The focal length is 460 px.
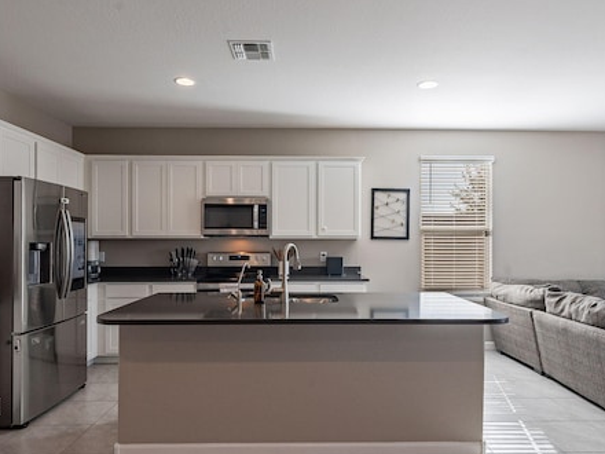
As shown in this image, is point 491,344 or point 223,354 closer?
point 223,354

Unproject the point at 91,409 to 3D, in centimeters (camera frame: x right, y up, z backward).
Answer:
(-164, -142, -363)

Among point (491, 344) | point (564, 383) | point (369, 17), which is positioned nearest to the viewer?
point (369, 17)

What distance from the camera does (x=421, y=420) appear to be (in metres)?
2.79

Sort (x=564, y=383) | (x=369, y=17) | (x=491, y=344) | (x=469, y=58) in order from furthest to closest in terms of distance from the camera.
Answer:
(x=491, y=344), (x=564, y=383), (x=469, y=58), (x=369, y=17)

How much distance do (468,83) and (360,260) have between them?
2.44 metres

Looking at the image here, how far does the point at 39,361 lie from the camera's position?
11.3ft

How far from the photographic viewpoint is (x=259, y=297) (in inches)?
121

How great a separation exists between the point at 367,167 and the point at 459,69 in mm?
2114

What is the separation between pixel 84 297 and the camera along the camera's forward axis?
413 cm

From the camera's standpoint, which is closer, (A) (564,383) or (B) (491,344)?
(A) (564,383)

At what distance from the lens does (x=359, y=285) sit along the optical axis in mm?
4999

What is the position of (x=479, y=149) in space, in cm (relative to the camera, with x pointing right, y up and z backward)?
(216, 95, -564)

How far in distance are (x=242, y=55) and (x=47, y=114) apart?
9.27 feet

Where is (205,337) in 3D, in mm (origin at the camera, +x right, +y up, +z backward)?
(-578, -662, -2774)

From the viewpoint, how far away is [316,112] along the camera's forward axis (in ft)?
15.9

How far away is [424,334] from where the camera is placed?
280 cm

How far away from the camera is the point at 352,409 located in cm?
279

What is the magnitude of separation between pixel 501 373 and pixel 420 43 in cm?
321

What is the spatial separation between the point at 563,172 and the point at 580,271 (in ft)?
4.01

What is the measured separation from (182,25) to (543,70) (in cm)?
272

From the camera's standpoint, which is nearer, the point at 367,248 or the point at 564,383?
the point at 564,383

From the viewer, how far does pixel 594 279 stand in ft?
18.2
